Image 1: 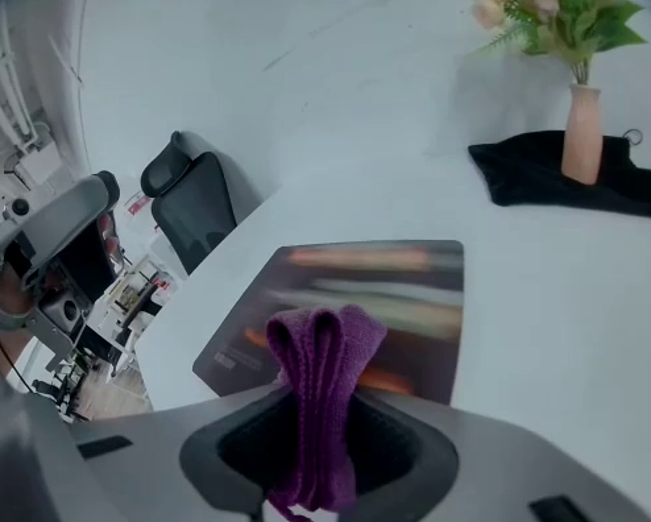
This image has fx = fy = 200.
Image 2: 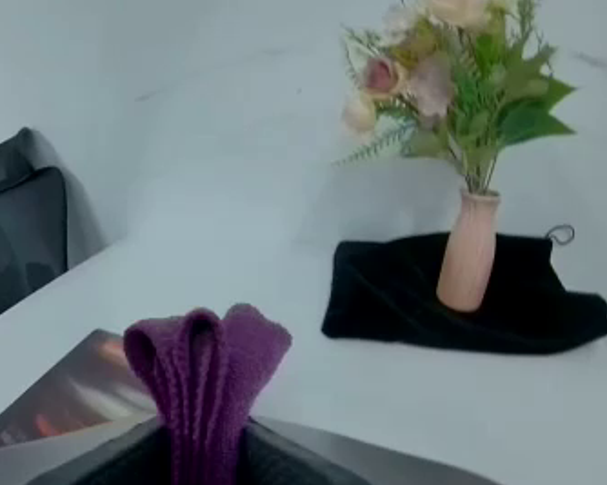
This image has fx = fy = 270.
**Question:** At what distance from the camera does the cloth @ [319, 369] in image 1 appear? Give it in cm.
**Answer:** around 8.2 cm

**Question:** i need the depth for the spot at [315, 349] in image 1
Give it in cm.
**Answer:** around 8.6 cm

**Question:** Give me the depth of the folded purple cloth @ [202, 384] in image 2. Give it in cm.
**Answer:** around 7.7 cm

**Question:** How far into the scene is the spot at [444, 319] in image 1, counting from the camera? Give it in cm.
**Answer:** around 12.5 cm

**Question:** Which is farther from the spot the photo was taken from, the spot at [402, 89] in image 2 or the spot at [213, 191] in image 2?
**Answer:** the spot at [213, 191] in image 2

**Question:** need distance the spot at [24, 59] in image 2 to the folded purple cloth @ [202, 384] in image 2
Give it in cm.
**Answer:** around 100.8 cm

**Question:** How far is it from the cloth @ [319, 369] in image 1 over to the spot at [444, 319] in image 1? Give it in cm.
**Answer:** around 9.8 cm

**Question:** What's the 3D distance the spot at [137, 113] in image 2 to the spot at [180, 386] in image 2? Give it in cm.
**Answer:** around 59.5 cm

